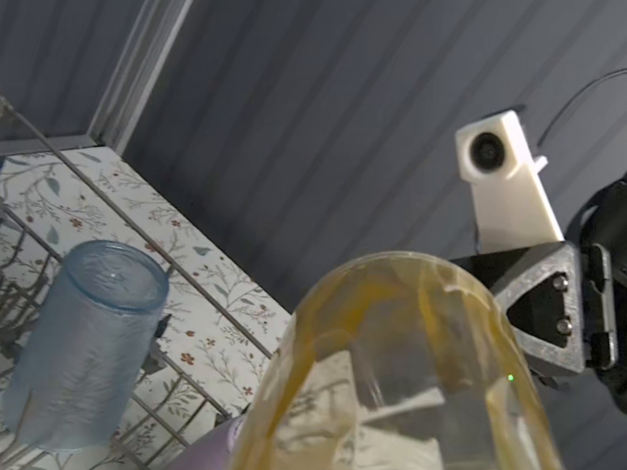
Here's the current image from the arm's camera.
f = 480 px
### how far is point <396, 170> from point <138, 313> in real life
~17.7 inches

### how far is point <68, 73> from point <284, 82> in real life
~11.0 inches

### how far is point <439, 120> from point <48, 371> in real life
~20.6 inches

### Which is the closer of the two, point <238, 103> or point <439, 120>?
Should be point <439, 120>.

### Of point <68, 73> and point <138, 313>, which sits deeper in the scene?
Point <68, 73> lies farther out.

